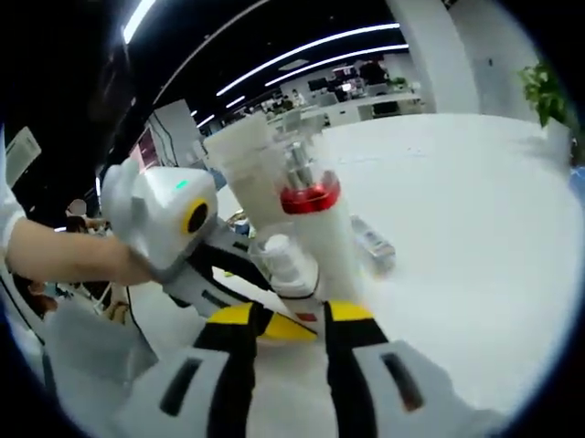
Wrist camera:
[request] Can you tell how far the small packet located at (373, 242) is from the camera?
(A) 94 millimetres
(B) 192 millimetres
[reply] B
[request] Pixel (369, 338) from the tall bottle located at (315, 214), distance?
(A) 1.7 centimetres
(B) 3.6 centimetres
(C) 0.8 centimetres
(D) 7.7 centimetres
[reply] D
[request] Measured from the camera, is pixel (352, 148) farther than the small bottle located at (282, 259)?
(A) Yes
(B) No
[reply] A
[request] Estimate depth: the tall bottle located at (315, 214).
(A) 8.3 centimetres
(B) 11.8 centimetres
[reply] B
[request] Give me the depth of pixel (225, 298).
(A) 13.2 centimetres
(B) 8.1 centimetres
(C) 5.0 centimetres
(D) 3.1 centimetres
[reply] A
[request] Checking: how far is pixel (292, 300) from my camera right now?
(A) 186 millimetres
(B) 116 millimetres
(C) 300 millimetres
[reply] B
